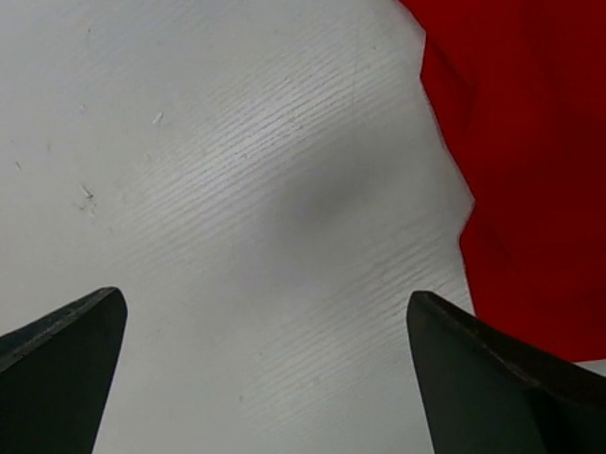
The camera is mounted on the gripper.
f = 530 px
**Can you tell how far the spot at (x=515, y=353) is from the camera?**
Measured from the camera, the spot at (x=515, y=353) is 9.5 centimeters away.

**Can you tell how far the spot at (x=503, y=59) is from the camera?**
Measured from the camera, the spot at (x=503, y=59) is 25.7 centimeters away.

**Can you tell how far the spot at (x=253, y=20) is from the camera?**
Measured from the camera, the spot at (x=253, y=20) is 26.6 centimeters away.

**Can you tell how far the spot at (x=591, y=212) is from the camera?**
Measured from the camera, the spot at (x=591, y=212) is 26.3 centimeters away.

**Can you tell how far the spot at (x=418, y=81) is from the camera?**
Measured from the camera, the spot at (x=418, y=81) is 26.7 centimeters away.

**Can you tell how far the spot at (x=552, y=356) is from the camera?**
Measured from the camera, the spot at (x=552, y=356) is 9.3 centimeters away.

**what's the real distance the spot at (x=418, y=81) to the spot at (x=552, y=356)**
The distance separating the spot at (x=418, y=81) and the spot at (x=552, y=356) is roughly 19.9 centimeters.

